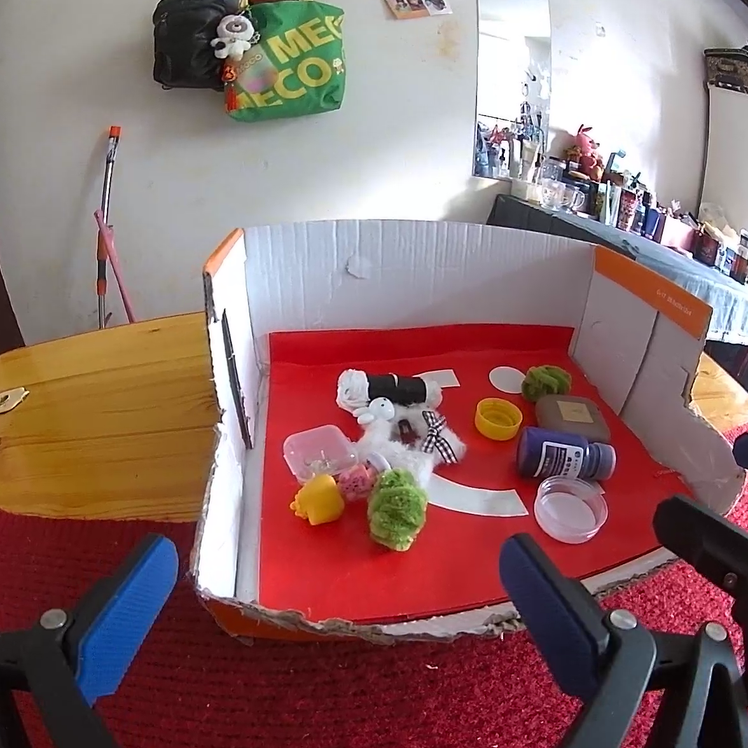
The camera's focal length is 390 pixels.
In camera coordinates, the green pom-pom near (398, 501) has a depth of 15.7 cm.
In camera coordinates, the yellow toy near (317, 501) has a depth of 17.5 cm.
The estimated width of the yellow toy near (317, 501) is 2.2 cm.
